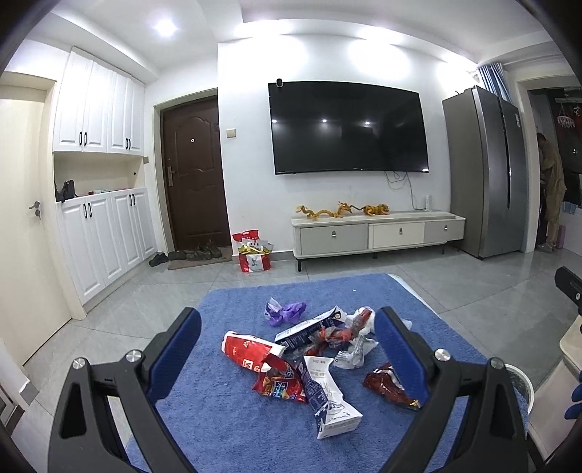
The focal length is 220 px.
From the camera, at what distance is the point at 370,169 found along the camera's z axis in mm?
1887

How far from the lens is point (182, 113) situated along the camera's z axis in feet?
7.56

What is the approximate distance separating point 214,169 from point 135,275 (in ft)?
5.14

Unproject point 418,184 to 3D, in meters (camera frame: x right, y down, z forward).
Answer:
(1.355, -0.632, 1.984)

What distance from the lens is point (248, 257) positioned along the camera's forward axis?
1951mm

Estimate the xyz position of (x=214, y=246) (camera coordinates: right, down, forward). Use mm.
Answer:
(-876, 10, 2572)

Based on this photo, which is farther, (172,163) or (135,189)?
(172,163)

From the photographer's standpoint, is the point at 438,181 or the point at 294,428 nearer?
the point at 294,428

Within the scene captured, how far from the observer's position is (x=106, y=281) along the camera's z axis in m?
1.55

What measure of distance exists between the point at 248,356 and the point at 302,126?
6.230 ft

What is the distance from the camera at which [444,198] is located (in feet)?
6.63

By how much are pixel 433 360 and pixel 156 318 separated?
163.3cm

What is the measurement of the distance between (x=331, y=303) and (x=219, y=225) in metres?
2.42

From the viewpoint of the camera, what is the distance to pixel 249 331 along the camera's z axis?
44.7 centimetres

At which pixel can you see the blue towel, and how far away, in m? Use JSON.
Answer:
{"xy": [233, 418], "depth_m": 0.240}

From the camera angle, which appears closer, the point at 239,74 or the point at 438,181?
the point at 239,74

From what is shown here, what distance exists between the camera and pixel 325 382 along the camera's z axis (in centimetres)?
26.8

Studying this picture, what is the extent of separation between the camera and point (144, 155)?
2224 millimetres
